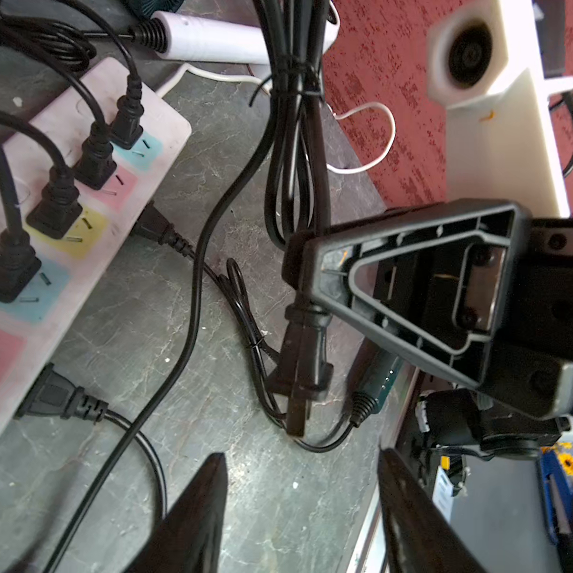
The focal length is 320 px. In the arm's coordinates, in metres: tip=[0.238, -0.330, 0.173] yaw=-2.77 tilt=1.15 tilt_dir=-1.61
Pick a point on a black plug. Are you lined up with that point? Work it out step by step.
Black plug: pixel (302, 367)
Where the gripper would land, going straight down: (130, 474)
Offset right in the picture ≈ -0.008 m (measured in the arm's xy plane; from this camera angle, the point appears right of the landing spot)
Offset up in the picture ≈ 0.024 m
Picture right, in the arm's axes = (cos(yaw), sin(yaw)) = (cos(-2.77), sin(-2.77)) = (-0.932, -0.363)
Picture up, in the arm's axes = (-sin(yaw), cos(yaw)) = (0.363, -0.932)
Move = offset right × picture right + offset up × picture up = -0.008 × (-0.932, -0.363) + 0.024 × (0.363, -0.932) = (0.016, -0.019) m
Target = tip + move = (0.238, -0.330) + (0.016, -0.019) = (0.254, -0.349) m
Length of the move = √(0.016² + (-0.019)²) = 0.025 m
Lined up (within 0.02 m)? 0.025 ≥ 0.02, so no
